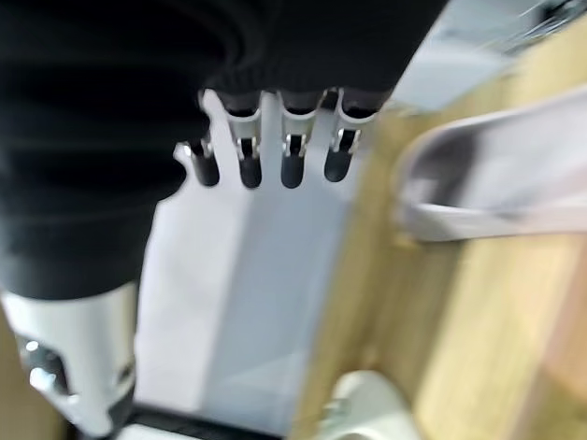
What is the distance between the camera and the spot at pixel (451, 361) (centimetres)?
22.3 cm
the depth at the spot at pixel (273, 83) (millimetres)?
70 mm
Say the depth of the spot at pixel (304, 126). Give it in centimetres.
14.3 cm
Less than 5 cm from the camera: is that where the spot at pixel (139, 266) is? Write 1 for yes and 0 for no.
0
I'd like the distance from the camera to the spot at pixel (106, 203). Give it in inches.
2.1 in
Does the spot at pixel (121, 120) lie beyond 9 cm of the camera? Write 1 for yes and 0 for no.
0
